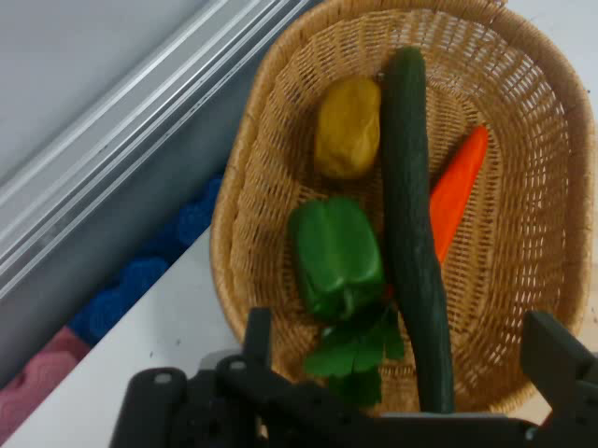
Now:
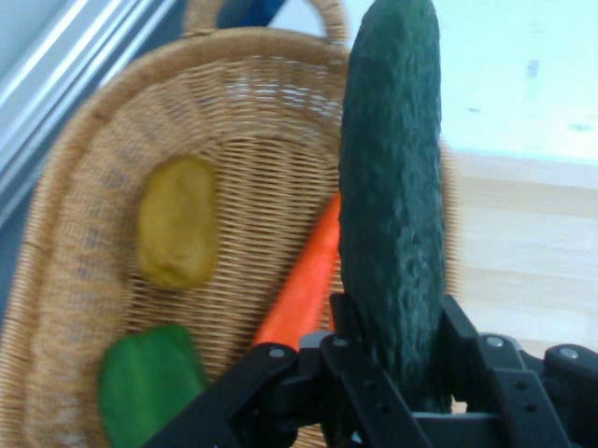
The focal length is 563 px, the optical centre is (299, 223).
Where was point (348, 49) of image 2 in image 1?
[508, 9]
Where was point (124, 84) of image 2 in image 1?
[325, 13]
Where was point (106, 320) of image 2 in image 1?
[278, 202]
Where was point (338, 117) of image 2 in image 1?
[479, 73]
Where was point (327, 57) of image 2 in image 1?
[487, 15]
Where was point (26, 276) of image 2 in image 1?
[244, 140]
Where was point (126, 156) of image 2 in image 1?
[305, 77]
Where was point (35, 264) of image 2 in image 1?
[249, 134]
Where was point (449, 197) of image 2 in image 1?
[587, 125]
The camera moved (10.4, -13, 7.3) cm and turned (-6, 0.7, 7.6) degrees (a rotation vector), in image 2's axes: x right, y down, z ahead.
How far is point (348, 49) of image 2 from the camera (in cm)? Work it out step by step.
In image 1: (508, 9)
Lens distortion: small
With the camera's turn undone = (508, 9) rotated by (6, -0.7, -7.6) degrees = (475, -87)
Disparity in y = -87 - 49 = -136 px
Pixels from centre = -87 - 223 = -310 px
Depth = (focal length * move down - pixels from centre * move ahead) / disparity = (563 * (-13) - (-310) * 7.3) / (-136) = (-7319 - (-2263)) / (-136) = -5056 / (-136) = 37.2 cm
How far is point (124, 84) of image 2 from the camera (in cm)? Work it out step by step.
In image 1: (325, 13)
Lens distortion: small
With the camera's turn undone = (325, 13) rotated by (6, -0.7, -7.6) degrees = (286, -58)
Disparity in x = 286 - 124 = 162 px
Pixels from centre = 286 - 299 = -13 px
Depth = (focal length * move right - pixels from centre * move ahead) / disparity = (563 * 10.4 - (-13) * 7.3) / 162 = (5855.2 - (-94.9)) / 162 = 5950.1 / 162 = 36.7 cm
